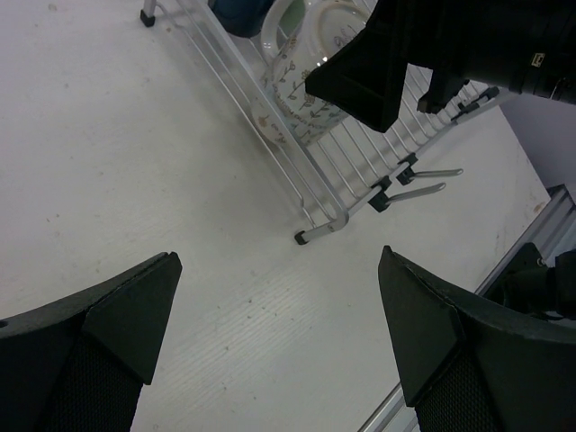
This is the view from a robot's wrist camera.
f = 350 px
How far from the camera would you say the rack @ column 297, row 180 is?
Approximately 424 millimetres.

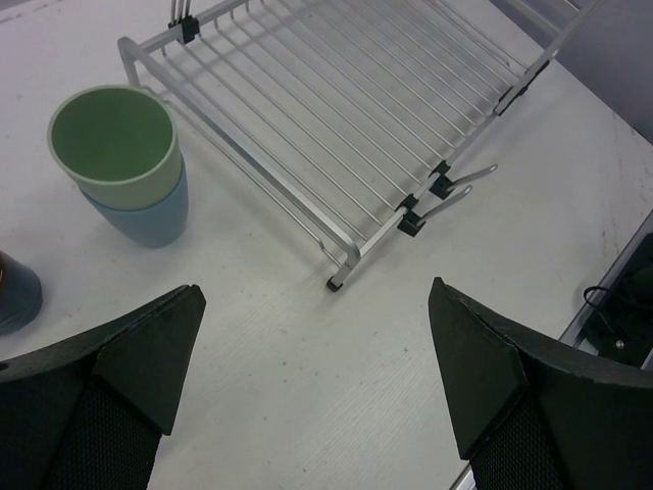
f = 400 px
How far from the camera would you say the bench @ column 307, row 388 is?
Approximately 373 millimetres.

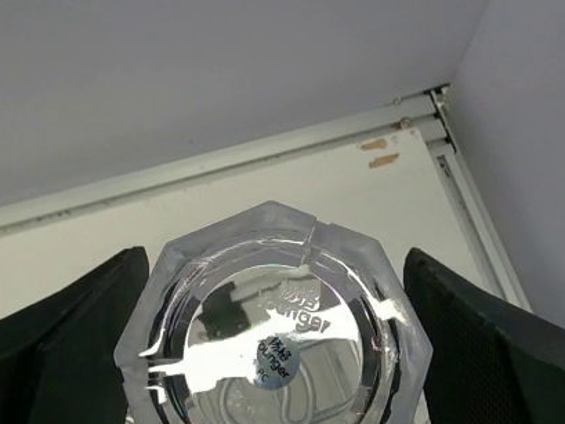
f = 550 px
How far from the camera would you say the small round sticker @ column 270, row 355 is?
Approximately 133 millimetres.

